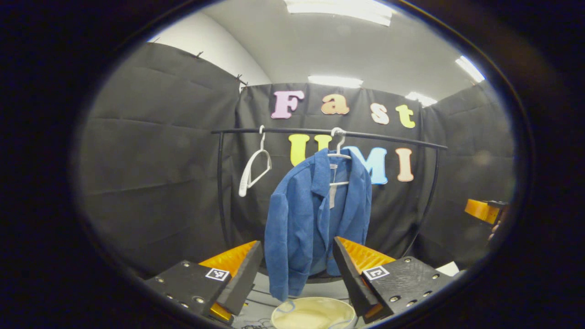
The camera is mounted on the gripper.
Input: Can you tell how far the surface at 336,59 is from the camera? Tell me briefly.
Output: About 67.9 inches from the camera.
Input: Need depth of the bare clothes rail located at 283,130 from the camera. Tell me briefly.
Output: The bare clothes rail located at 283,130 sits about 18.8 inches away.
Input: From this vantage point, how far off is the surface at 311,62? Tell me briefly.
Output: The surface at 311,62 sits about 76.8 inches away.
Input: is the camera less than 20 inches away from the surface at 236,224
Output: No.
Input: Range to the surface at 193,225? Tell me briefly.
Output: Close to 28.5 inches.
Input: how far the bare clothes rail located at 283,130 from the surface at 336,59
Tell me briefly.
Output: It's about 95.0 inches.
